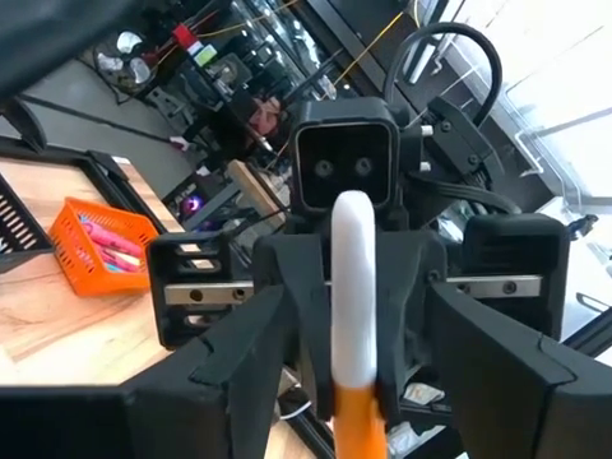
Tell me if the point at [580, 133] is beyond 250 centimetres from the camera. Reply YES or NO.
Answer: YES
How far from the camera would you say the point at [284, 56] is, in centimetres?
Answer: About 423.3 centimetres from the camera.
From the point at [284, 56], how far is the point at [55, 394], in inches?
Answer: I get 179.6 inches.
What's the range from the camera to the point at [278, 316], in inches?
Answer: Close to 3.6 inches.
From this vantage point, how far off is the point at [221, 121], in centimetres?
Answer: Approximately 426.8 centimetres.
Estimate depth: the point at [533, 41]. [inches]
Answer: About 137.8 inches from the camera.
